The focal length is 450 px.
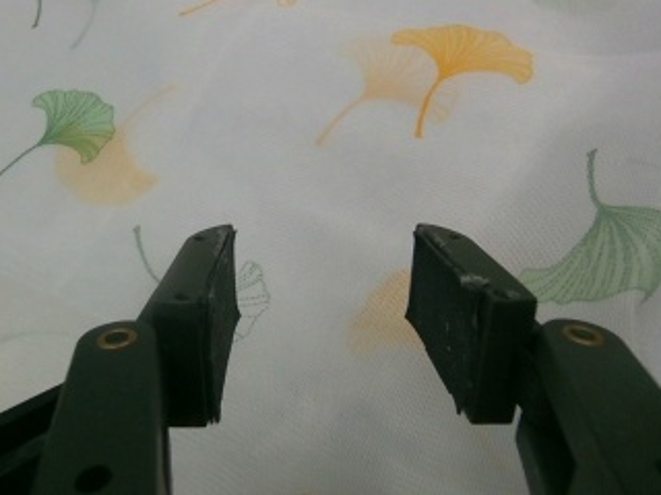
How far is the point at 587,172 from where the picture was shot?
0.516 feet

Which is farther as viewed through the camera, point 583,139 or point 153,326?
point 583,139

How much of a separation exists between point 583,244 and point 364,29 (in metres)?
0.124

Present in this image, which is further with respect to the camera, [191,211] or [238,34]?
[238,34]

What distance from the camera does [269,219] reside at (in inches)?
6.32

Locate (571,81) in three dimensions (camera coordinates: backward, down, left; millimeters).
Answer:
(-174, -62, -90)

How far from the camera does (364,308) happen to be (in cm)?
14.4

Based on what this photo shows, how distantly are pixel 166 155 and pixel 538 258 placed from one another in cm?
14.1

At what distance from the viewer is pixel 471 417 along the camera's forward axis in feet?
0.262

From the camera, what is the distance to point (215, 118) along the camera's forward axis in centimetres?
18.3

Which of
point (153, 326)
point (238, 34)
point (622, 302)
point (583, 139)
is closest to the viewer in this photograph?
point (153, 326)

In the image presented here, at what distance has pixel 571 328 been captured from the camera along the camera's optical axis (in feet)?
0.242

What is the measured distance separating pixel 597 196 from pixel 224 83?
14.9cm

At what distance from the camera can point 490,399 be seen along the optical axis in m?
0.079

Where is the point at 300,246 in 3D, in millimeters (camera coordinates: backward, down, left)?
(-155, 0, 11)

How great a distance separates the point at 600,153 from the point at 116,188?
0.177m

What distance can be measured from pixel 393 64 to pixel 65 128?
0.144 metres

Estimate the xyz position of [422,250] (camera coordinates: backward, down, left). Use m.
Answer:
(-0.100, 0.001, -0.020)

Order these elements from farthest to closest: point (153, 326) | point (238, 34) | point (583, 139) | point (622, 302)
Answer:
point (238, 34), point (583, 139), point (622, 302), point (153, 326)

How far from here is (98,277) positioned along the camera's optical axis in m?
0.155

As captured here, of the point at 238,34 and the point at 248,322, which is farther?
the point at 238,34

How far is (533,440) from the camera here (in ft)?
0.233

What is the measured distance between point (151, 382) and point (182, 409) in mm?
17
